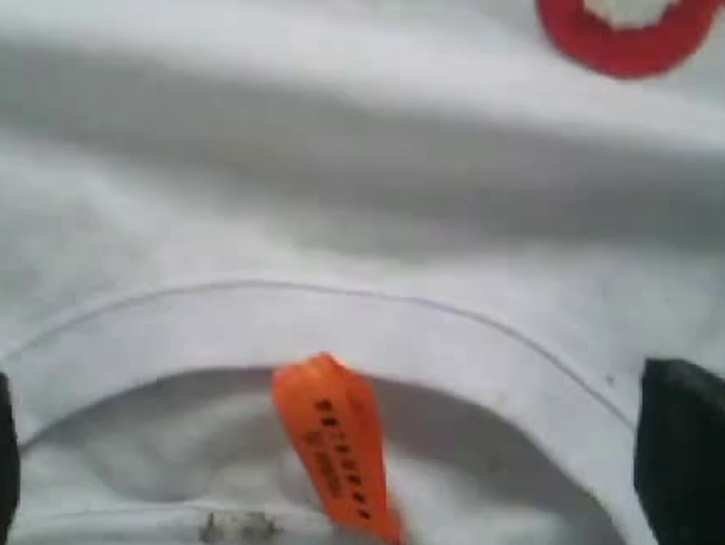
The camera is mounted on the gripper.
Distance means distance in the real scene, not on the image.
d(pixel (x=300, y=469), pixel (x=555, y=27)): 113 millimetres.
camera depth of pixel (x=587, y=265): 188 millimetres.
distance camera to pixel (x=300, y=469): 189 millimetres.
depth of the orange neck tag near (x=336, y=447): 187 millimetres.
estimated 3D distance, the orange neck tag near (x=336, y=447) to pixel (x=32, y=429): 68 millimetres.
